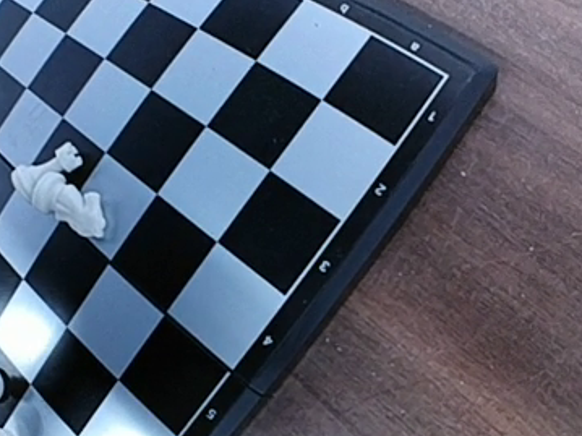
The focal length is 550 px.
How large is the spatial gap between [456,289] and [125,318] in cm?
12.1

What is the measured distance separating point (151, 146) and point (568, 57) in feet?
0.550

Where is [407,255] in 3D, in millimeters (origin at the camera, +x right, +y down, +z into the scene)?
(42, 13, 193)

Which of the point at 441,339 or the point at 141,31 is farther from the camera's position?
the point at 141,31

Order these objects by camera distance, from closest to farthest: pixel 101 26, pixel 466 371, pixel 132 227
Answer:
1. pixel 466 371
2. pixel 132 227
3. pixel 101 26

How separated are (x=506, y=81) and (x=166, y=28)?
0.457 ft

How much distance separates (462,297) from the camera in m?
0.186

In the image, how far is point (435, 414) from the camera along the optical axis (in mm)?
180

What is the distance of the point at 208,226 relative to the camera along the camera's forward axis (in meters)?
0.196

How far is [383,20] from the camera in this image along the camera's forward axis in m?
0.196

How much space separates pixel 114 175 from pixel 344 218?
0.093m

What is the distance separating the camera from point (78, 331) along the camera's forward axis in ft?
0.662

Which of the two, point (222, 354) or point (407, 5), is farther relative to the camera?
point (407, 5)

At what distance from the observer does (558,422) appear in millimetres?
168

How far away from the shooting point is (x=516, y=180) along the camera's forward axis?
189 millimetres

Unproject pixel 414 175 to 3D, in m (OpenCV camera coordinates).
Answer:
(0.041, -0.014, 0.183)

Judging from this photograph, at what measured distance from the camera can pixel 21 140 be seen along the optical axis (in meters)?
0.228

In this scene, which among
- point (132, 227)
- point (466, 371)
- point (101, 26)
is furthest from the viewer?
point (101, 26)

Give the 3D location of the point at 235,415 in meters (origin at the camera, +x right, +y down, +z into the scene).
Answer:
(-0.019, 0.068, 0.181)

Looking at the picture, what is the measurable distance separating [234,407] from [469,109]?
13.1cm

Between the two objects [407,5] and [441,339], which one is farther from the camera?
[407,5]

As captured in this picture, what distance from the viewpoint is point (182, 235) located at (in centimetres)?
19.8

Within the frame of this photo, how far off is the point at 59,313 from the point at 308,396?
104 millimetres
